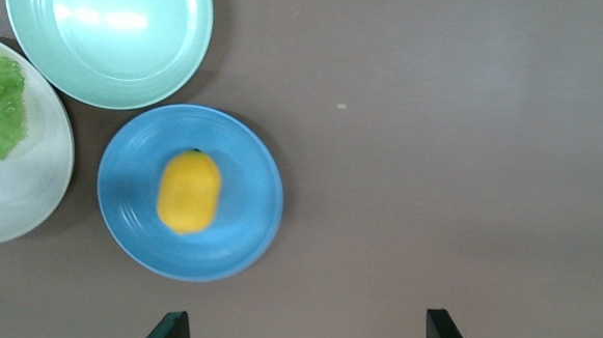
Which should you avoid if you want the smaller object, the lemon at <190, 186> or the blue plate at <241, 232>?
A) the blue plate
B) the lemon
Answer: A) the blue plate
Which would take fewer copies to span the length of a table: the lemon or the blue plate at <241, 232>?
A) the lemon
B) the blue plate
Answer: B) the blue plate
